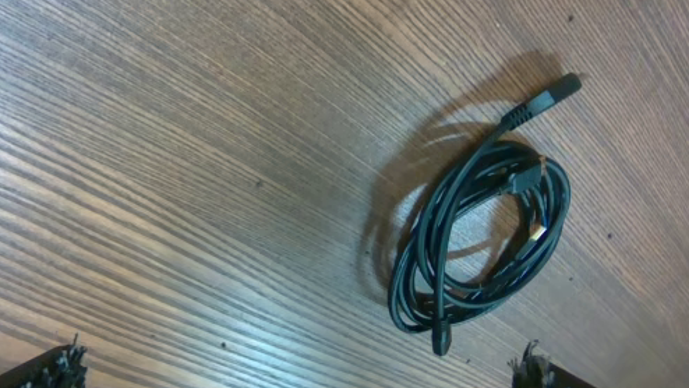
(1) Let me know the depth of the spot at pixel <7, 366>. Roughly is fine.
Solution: The spot at pixel <7, 366> sits about 23 centimeters away.
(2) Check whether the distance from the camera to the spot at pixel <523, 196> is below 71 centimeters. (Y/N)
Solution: Y
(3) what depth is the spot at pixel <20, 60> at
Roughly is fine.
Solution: 17 centimeters or so.
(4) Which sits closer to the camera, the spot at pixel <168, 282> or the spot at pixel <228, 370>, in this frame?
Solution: The spot at pixel <168, 282> is closer to the camera.
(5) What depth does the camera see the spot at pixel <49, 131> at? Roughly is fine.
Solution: I'd say 19 centimeters.
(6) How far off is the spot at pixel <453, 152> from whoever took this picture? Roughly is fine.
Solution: Its depth is about 27 centimeters.
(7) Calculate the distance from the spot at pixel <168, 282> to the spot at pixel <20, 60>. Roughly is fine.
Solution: Roughly 13 centimeters in a straight line.
